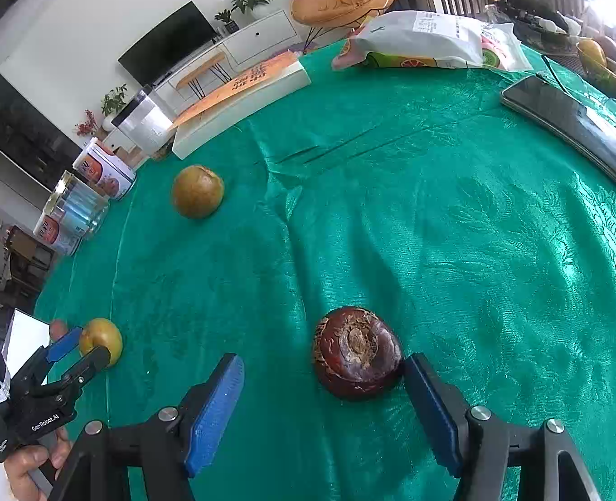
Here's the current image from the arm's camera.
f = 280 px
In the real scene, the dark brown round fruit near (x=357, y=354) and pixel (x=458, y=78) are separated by 273 millimetres, point to point.
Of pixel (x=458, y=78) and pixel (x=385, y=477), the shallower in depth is pixel (x=385, y=477).
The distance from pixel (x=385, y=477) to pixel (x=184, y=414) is 98 millimetres.
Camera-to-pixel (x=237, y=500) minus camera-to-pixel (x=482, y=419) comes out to 59 millimetres.
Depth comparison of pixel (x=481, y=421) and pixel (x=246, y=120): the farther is pixel (x=246, y=120).
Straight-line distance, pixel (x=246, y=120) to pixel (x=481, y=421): 366 millimetres.
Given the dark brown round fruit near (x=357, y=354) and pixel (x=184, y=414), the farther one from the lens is the dark brown round fruit near (x=357, y=354).
